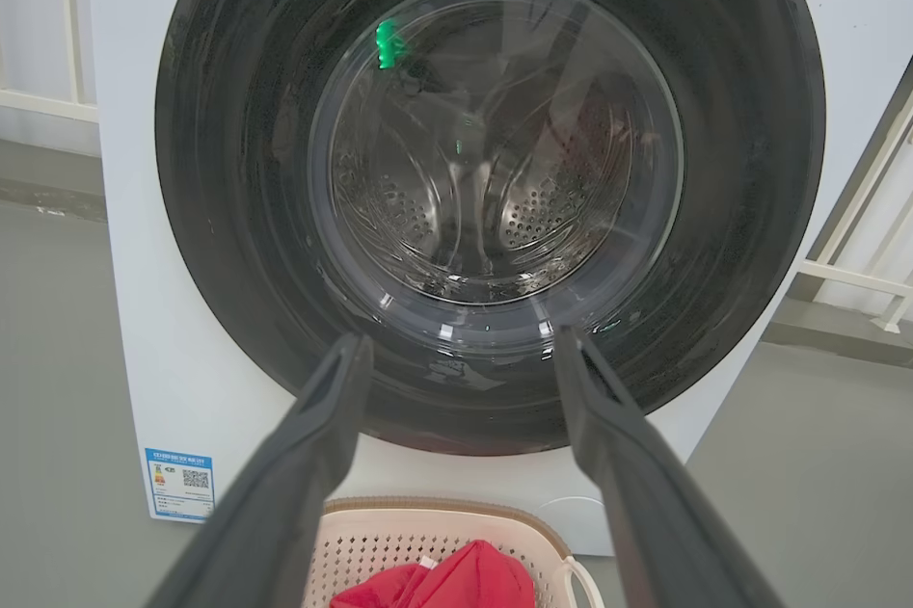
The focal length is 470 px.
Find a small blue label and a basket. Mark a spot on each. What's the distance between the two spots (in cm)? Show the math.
Small blue label: at (179, 471), depth ~ 46.9 cm
Basket: at (381, 532), depth ~ 45.9 cm
Difference in the image plane ~ 21.3 cm
Depth difference = 46.9 - 45.9 = 1.0 cm
Total distance = sqrt(difference in the image plane**2 + depth difference**2) = sqrt(21.3**2 + 1.0**2) = 21.3 cm
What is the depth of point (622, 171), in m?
0.38
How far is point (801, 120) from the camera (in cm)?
31.3
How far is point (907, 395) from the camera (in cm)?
110.3
